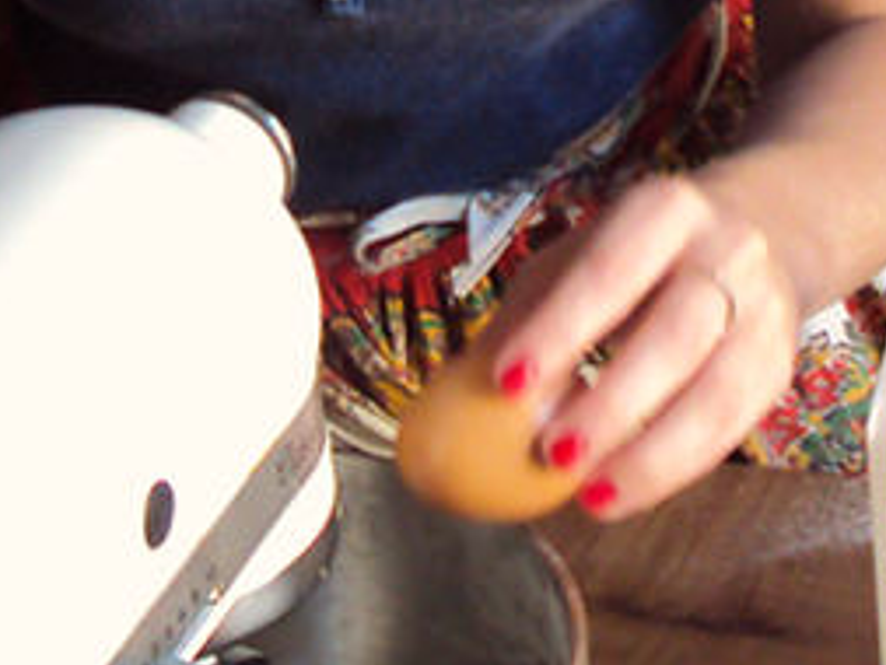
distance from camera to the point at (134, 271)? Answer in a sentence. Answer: Relative to the camera, the point at (134, 271) sits at a depth of 38.8 inches.
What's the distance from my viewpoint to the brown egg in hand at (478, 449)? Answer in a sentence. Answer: Along the camera's viewing axis, the brown egg in hand at (478, 449) is 41.2 inches out.
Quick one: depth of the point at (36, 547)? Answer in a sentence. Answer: Looking through the camera, the point at (36, 547) is about 37.1 inches away.
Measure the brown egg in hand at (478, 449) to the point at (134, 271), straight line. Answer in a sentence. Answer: The vector from the brown egg in hand at (478, 449) to the point at (134, 271) has a length of 4.9 inches.
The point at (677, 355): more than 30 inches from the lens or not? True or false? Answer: true
